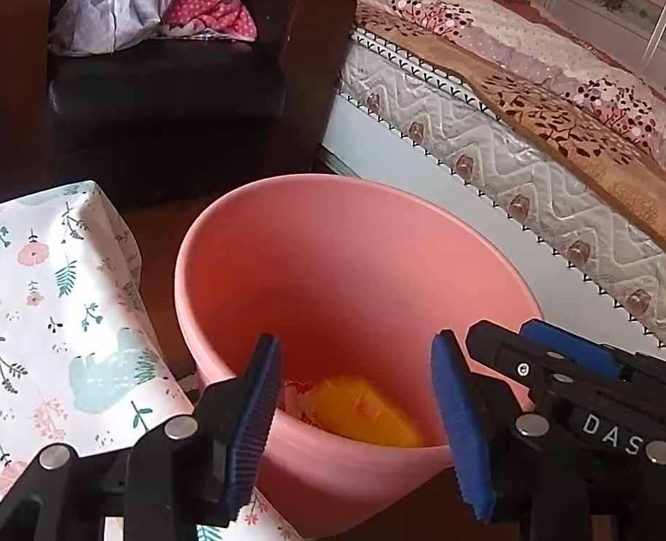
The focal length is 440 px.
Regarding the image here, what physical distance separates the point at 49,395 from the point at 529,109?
881 mm

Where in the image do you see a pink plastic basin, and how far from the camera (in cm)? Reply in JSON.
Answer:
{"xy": [355, 263], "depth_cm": 36.3}

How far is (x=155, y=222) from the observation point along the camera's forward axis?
991 mm

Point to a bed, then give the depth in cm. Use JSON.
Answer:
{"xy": [614, 147], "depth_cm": 73.6}

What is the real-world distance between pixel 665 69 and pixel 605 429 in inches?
120.58

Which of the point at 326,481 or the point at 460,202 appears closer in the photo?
the point at 326,481

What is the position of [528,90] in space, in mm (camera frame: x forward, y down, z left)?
(869, -403, -442)

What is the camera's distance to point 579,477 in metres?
0.064

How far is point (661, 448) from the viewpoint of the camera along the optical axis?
64 mm

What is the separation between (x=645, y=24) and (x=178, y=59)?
2842mm

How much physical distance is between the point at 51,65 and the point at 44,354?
2.504 feet

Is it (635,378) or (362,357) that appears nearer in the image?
(635,378)

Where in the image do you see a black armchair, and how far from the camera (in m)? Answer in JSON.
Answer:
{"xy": [155, 90], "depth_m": 0.806}

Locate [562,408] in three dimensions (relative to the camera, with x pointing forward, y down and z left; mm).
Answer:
(118, 44, -70)

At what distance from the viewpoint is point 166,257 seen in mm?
921

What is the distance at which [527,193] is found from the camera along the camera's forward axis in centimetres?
80.6

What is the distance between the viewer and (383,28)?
100.3 centimetres

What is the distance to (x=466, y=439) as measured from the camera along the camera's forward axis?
8.3cm

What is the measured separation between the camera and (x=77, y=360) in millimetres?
205

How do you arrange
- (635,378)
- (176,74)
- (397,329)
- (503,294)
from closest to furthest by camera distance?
(635,378), (503,294), (397,329), (176,74)
